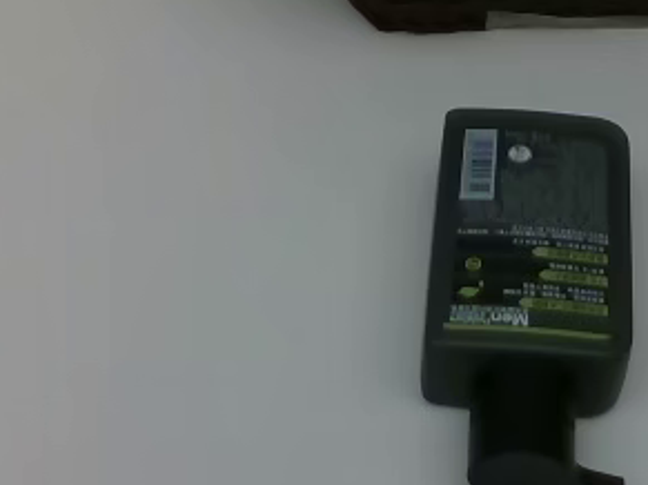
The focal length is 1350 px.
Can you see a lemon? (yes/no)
No
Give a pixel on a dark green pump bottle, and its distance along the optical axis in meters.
(x=528, y=263), 0.416 meters
